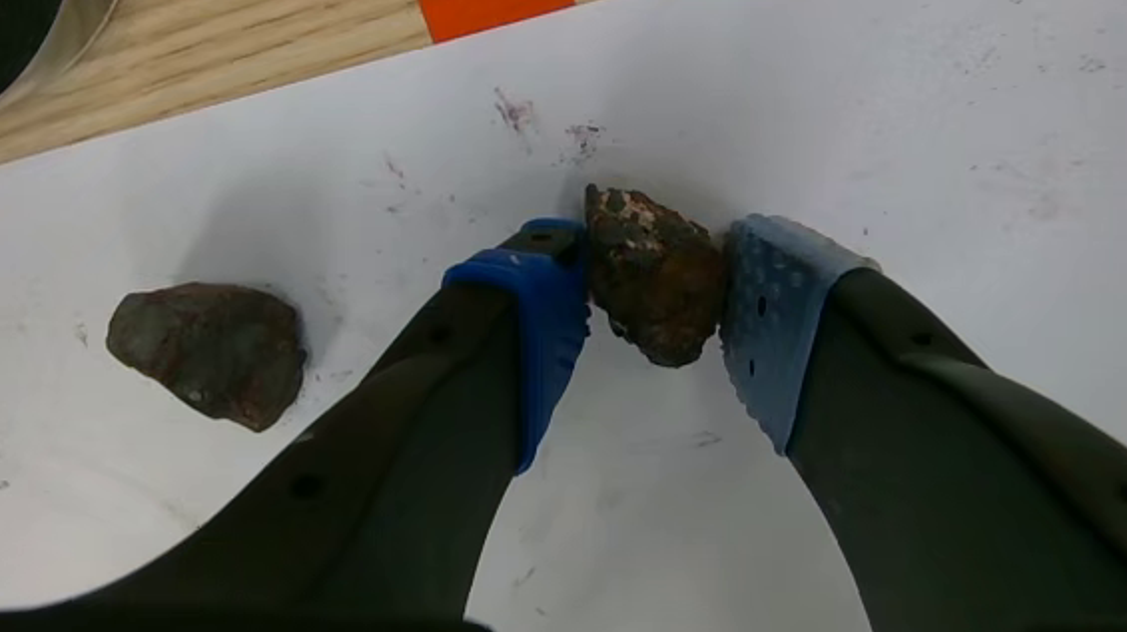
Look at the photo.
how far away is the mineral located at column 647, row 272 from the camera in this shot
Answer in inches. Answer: Looks like 4.2 in.
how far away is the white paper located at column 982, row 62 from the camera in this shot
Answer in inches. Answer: Looks like 4.1 in.
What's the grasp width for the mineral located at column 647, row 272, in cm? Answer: Close to 2.0 cm.
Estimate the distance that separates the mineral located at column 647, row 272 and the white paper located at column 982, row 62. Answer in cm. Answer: Estimated: 5.2 cm.
